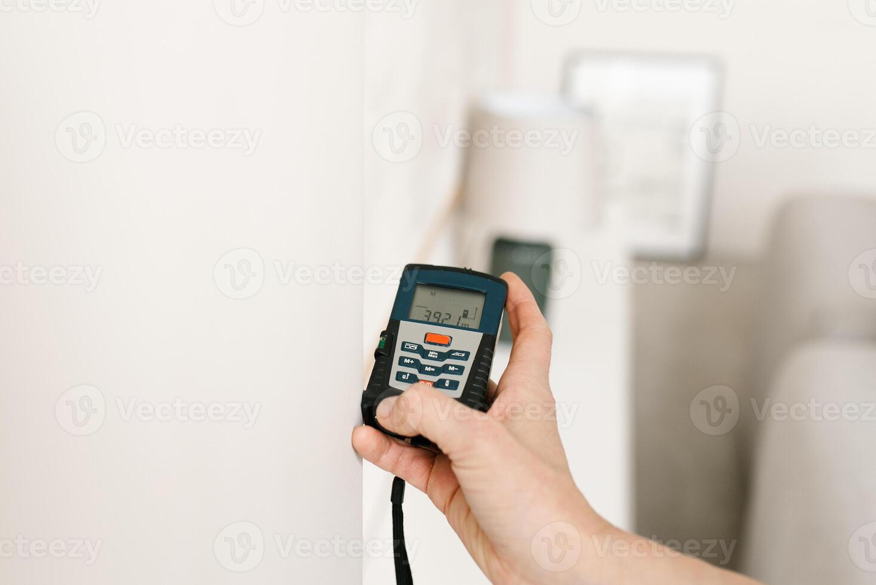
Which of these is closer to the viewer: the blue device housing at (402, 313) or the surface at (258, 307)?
surface at (258, 307)

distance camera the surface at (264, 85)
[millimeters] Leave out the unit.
463

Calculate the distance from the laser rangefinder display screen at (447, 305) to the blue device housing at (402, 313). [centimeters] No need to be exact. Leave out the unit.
3

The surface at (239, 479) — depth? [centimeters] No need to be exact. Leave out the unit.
49

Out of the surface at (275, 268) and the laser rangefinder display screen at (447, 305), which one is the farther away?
laser rangefinder display screen at (447, 305)

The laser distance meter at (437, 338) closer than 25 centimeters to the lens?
No.

